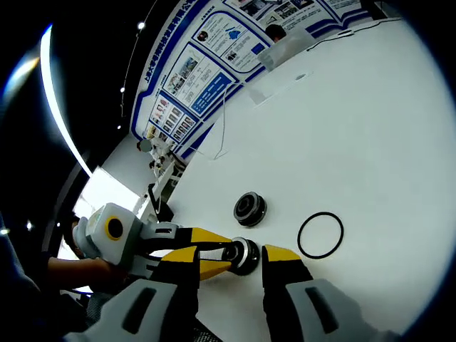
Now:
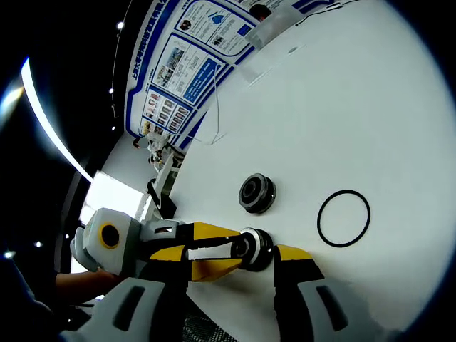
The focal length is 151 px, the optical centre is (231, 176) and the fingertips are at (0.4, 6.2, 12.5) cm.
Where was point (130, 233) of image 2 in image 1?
[132, 229]
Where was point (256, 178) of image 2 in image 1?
[250, 196]
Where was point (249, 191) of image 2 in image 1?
[243, 206]
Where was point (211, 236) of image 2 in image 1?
[207, 241]
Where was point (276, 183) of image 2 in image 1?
[267, 202]
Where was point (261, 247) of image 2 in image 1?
[248, 254]
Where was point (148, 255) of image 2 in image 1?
[147, 251]
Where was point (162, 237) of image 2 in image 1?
[161, 237]
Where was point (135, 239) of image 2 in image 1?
[136, 235]
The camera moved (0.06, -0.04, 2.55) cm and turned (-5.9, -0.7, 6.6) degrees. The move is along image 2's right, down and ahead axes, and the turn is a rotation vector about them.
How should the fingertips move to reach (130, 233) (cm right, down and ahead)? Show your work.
In image 1: (132, 229)
Lens distortion: too large to triangulate
Depth ~ 13.3 cm
Right of the camera ~ -11.2 cm
Down from the camera ~ 6.4 cm
From the fingertips = (right, down, depth) - fingertips = (-11.2, 6.4, 13.3) - (0.4, 6.2, 12.5) = (-11.6, 0.2, 0.8) cm
Between the fingers? no
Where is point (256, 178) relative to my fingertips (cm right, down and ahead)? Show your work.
In image 1: (250, 196)
Lens distortion: small
With the camera's turn undone = (250, 196) rotated by (5.9, 0.7, -6.6) degrees = (253, 178)
Parallax in x = 253 - 256 = -3 px, too small to triangulate
Depth ~ 16.4 cm
Right of the camera = (x - centre x) * depth / focal length = (256 - 231) * 16.4 / 151 = 2.7 cm
Down from the camera = (y - centre y) * depth / focal length = (178 - 176) * 16.4 / 151 = 0.2 cm
From the fingertips = (right, down, depth) - fingertips = (2.7, 0.2, 16.4) - (0.4, 6.2, 12.5) = (2.3, -6.0, 3.9) cm
Between the fingers? no
